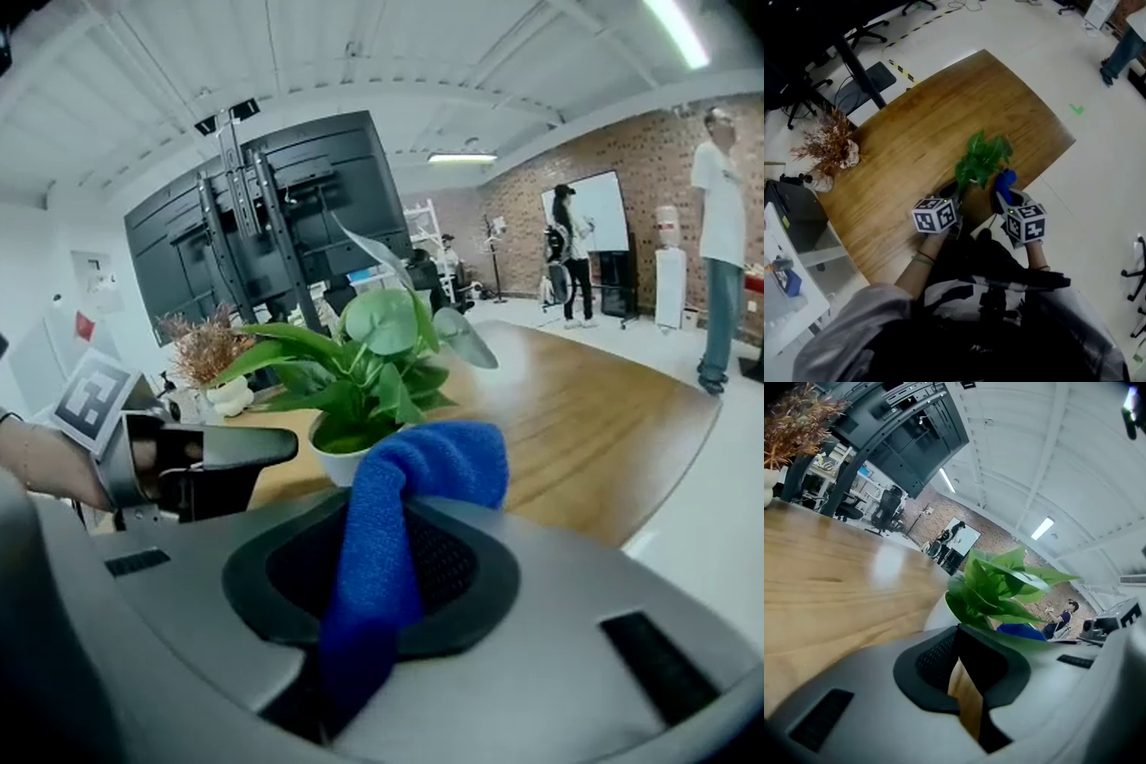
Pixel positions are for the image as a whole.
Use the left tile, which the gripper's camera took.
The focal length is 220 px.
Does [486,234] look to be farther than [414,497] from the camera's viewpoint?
Yes

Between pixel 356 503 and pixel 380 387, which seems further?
pixel 380 387

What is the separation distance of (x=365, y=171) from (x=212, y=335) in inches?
31.00

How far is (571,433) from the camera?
0.645 ft

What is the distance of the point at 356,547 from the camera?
77 millimetres

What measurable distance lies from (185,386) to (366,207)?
81.3cm

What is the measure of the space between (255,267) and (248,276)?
42 millimetres

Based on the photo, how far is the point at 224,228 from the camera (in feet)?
1.923

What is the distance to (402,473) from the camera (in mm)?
98

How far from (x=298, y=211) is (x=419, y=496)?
938 mm

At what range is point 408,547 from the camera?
0.262ft

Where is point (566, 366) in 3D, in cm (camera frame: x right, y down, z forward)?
(29.8, -2.5, 30.5)

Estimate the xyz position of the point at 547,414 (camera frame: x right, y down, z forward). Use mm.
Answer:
(199, 39, 233)

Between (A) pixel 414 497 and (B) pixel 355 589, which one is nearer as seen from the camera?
(B) pixel 355 589

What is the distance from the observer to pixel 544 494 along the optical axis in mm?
155

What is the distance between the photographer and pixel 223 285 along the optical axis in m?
0.670

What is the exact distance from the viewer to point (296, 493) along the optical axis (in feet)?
0.792

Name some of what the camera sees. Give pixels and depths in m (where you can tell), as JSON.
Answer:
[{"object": "white flower pot", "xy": [335, 462]}, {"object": "person", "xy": [721, 239]}, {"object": "blue cloth", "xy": [393, 515], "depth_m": 0.085}]
